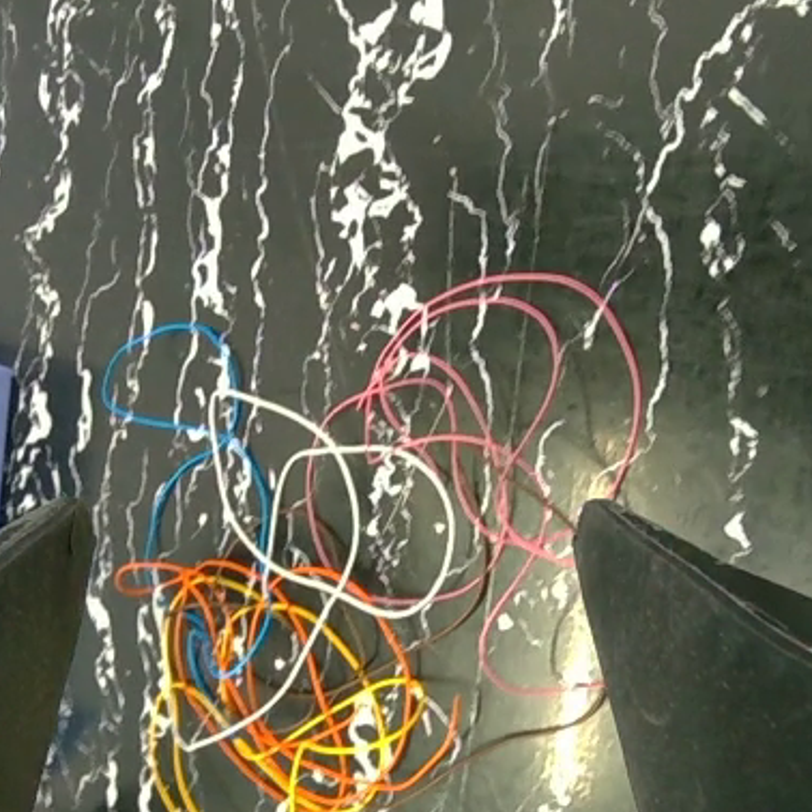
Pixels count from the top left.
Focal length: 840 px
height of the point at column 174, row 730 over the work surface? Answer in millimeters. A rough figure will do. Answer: 0 mm.
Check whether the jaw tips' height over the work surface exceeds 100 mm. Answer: Yes.
